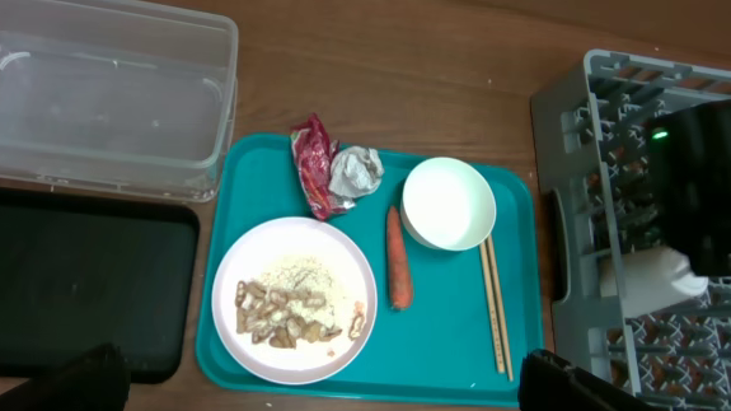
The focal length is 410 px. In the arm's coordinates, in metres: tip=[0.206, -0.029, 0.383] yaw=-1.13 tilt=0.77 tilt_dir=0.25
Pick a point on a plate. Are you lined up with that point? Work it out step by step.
Plate: pixel (291, 236)
Where the gripper would land, going straight down: (260, 351)
Offset right in the picture ≈ 0.029 m
Offset up in the picture ≈ 0.131 m
Picture right, in the arm's axes = (cos(yaw), sin(yaw)) = (cos(-1.13), sin(-1.13)) = (0.427, -0.904)
Picture up, in the arm's axes = (-sin(yaw), cos(yaw)) = (0.904, 0.427)
Move = offset right × picture right + offset up × picture up = 0.029 × (0.427, -0.904) + 0.131 × (0.904, 0.427) = (0.131, 0.030) m
Goal = tip + move = (0.206, -0.029) + (0.131, 0.030) = (0.337, 0.001) m
Distance to move = √(0.131² + 0.030²) = 0.134 m
Lined up (within 0.02 m)? 0.134 ≥ 0.02, so no
